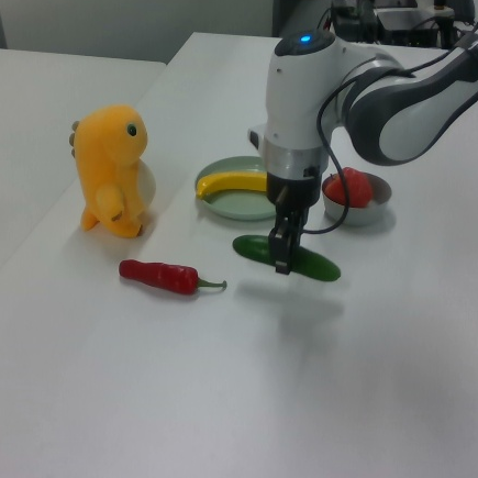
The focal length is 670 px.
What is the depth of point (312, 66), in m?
0.783
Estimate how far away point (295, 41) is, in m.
0.802
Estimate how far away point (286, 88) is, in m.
0.804
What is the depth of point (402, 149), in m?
0.755
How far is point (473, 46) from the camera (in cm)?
72.6
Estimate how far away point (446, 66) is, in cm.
73.5
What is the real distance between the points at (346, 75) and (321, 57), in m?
0.059
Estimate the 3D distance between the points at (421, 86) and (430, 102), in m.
0.021
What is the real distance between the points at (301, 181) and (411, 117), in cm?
18.9
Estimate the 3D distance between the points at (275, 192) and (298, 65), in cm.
19.2
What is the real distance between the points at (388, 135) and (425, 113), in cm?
4.6
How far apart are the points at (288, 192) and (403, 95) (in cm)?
21.2
